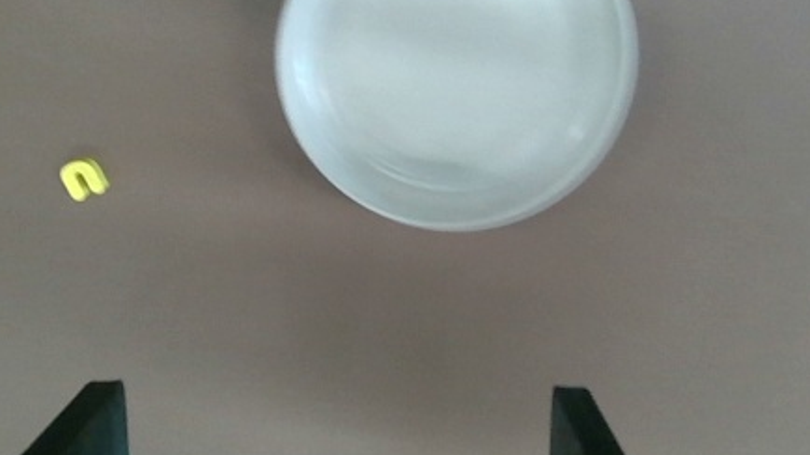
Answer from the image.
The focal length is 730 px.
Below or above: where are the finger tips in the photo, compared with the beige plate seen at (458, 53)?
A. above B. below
B
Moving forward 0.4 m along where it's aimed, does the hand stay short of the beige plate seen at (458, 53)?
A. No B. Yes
A
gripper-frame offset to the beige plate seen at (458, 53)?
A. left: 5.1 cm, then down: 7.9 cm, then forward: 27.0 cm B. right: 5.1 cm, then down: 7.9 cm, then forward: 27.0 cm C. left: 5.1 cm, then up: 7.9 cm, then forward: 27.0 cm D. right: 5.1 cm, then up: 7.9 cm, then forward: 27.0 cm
D
